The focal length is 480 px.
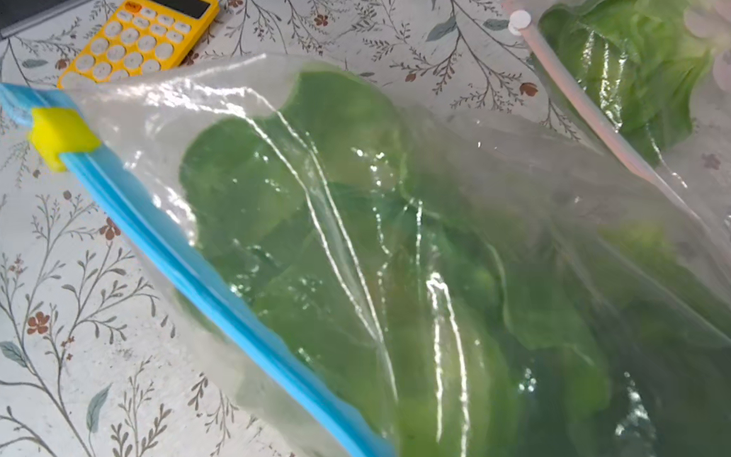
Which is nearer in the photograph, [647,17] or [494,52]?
[647,17]

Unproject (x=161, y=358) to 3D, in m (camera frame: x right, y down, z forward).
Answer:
(-0.135, 0.081, 0.329)

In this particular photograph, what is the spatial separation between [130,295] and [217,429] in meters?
0.112

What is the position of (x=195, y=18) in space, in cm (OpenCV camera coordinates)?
(-15.2, -17.7, 44.1)

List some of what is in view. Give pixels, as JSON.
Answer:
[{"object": "zip-top bag", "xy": [471, 221]}, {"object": "blue zip strip", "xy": [207, 282]}, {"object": "yellow slider", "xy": [55, 138]}]

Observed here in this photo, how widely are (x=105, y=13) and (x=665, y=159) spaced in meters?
0.500

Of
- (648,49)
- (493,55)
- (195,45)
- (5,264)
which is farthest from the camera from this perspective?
(195,45)

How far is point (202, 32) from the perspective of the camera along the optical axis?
0.444 meters

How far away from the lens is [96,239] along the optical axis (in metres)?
0.371

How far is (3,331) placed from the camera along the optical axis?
346 mm

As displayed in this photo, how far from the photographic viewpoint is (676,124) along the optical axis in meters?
0.296

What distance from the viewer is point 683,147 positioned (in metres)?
0.299

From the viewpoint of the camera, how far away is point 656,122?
0.297 metres

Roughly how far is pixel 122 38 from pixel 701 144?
47.0 centimetres

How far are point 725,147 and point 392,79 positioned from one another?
25.5 centimetres

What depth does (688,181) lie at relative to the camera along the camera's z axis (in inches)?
11.82

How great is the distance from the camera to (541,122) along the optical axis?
1.262 feet

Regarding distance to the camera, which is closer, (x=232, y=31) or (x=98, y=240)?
(x=98, y=240)
